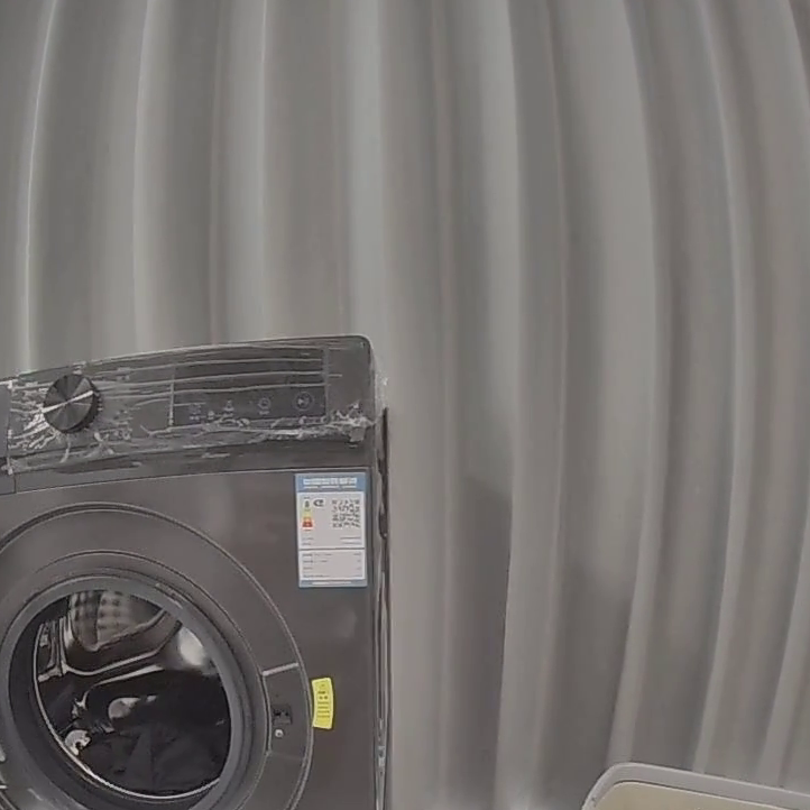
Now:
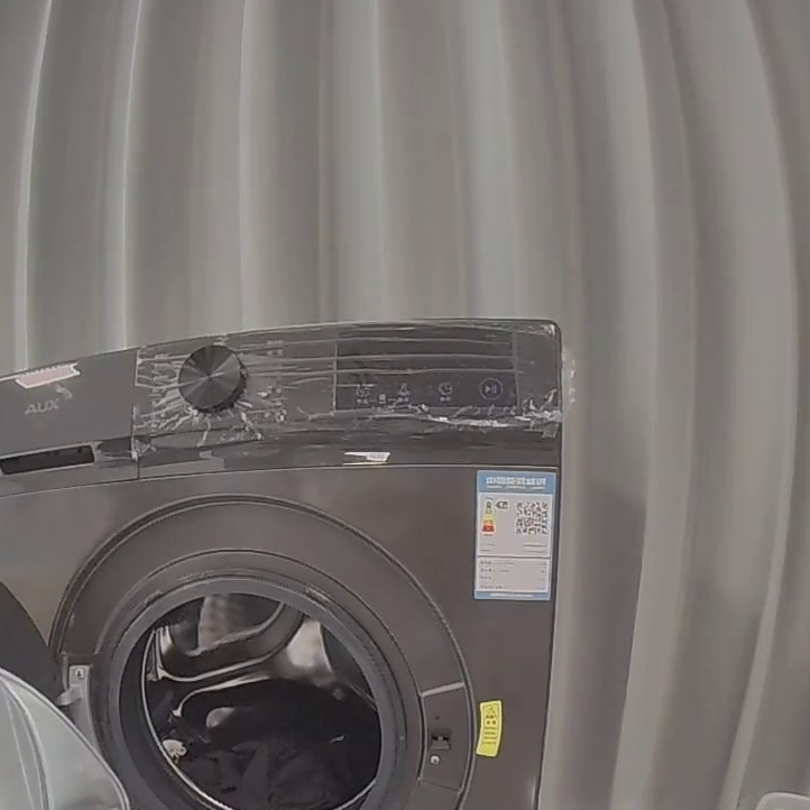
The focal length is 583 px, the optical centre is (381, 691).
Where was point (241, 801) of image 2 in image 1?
[127, 780]
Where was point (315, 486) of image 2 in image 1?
[159, 493]
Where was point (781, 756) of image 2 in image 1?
[665, 733]
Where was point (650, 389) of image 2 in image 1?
[514, 389]
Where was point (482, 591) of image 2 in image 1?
[306, 580]
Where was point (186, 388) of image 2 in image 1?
[50, 412]
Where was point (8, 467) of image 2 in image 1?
out of view
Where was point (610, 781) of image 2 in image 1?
[494, 761]
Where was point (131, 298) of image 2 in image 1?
[35, 319]
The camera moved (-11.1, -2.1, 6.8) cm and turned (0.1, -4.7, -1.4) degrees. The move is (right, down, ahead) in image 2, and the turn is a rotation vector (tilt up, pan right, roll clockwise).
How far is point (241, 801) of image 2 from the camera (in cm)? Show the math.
Same point in image 1: (127, 780)
Lens distortion: too large to triangulate
Depth ≈ 70.6 cm
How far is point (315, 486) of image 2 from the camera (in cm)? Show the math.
Same point in image 1: (159, 493)
Lens distortion: too large to triangulate
Depth ≈ 48.1 cm
